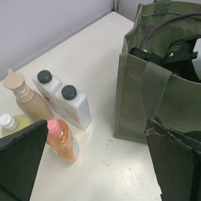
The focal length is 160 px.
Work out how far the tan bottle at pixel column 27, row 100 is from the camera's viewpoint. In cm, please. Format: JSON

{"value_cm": 42.4}

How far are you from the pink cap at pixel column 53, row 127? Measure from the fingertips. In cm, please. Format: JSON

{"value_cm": 19.2}

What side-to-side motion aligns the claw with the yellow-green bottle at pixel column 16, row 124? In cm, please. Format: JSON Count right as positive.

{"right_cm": -19.9}

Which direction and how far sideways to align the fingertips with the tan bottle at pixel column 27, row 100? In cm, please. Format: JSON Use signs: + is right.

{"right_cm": -18.1}

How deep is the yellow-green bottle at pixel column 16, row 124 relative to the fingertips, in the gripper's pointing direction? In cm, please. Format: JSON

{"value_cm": 12.9}

